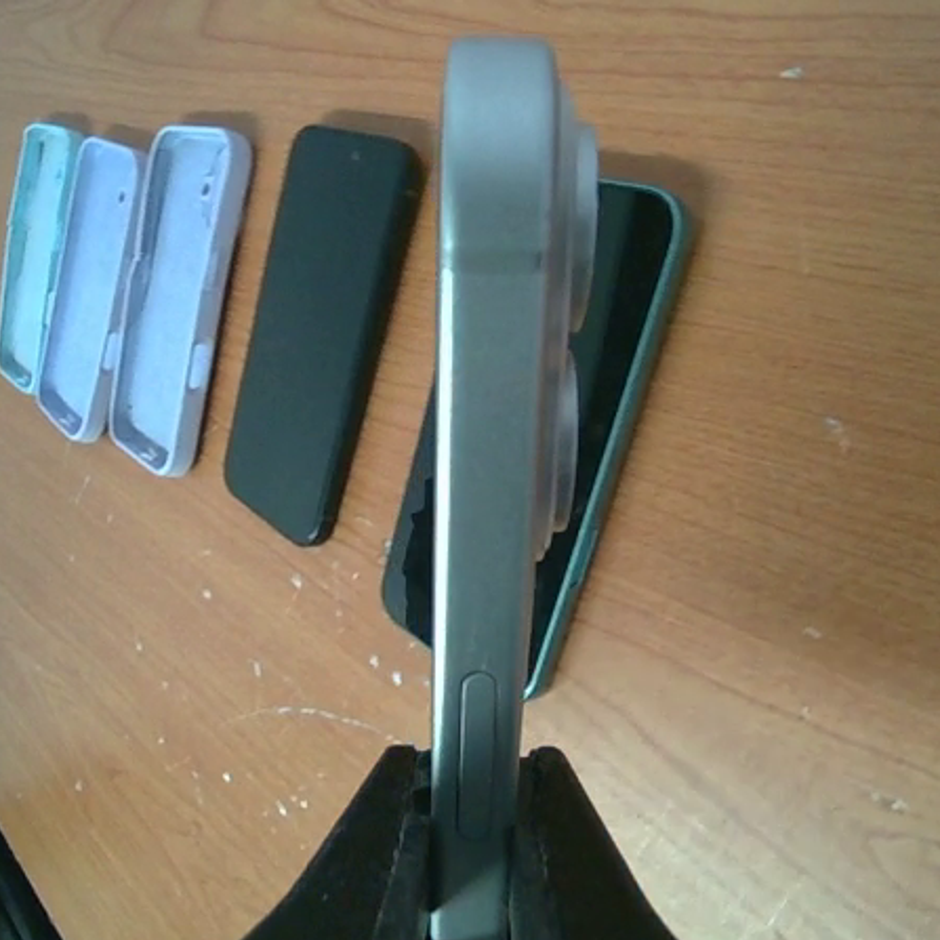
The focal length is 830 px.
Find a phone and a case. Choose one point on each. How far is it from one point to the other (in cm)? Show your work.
Phone: at (354, 184), depth ≈ 28.3 cm
Case: at (196, 188), depth ≈ 36.7 cm
Gap in the image plane ≈ 8.8 cm
Depth gap = 36.7 - 28.3 = 8.4 cm
Distance = sqrt(gap in the image plane^2 + depth gap^2) = sqrt(8.8^2 + 8.4^2) = 12.2 cm
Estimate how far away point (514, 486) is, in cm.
6.6
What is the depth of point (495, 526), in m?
0.07
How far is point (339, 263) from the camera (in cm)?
28.8
